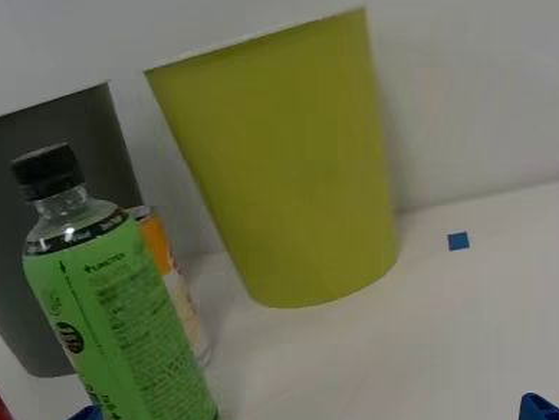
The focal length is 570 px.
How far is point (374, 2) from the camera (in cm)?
56.0
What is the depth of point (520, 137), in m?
0.605
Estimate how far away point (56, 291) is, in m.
0.280
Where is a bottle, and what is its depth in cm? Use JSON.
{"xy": [92, 275], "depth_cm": 27.9}
